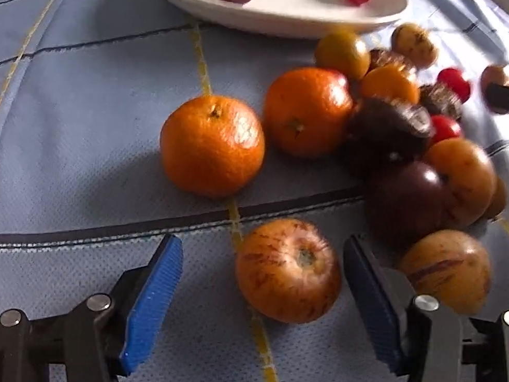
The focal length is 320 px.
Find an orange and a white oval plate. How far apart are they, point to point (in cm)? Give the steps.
Orange: pixel (214, 136), depth ~ 12.6 cm
White oval plate: pixel (300, 0), depth ~ 28.1 cm
Gap in the image plane ~ 15.7 cm
Depth gap = 28.1 - 12.6 = 15.5 cm
Straight-line distance = sqrt(gap in the image plane**2 + depth gap**2) = sqrt(15.7**2 + 15.5**2) = 22.1 cm
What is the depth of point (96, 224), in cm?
13.4
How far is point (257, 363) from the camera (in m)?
0.11
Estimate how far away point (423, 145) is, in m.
0.13
